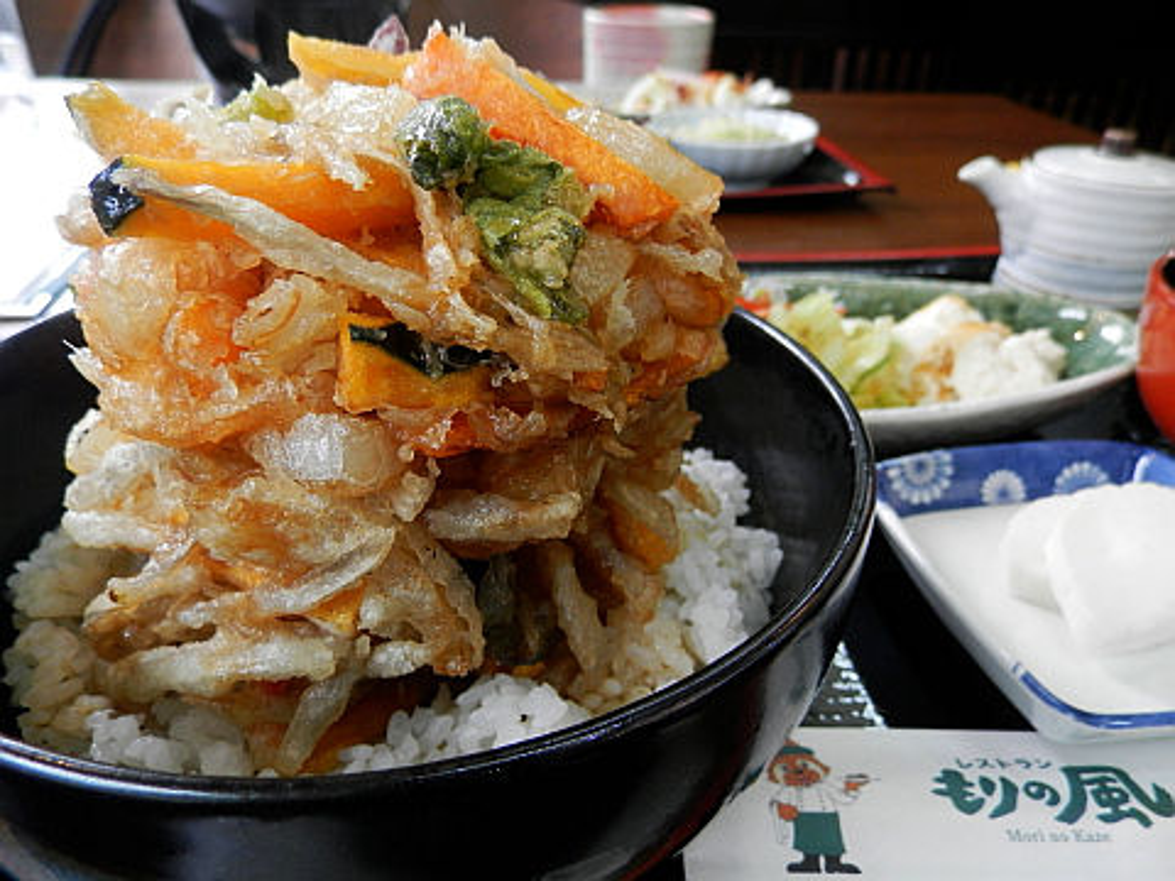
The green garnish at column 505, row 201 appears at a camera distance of 268 mm.
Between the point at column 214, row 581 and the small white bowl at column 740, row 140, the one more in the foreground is the point at column 214, row 581.
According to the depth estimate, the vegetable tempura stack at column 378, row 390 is 259 mm from the camera.
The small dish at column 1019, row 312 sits 563 mm from the camera.
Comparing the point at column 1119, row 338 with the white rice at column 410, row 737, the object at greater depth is the point at column 1119, row 338.
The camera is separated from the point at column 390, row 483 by 269 mm.
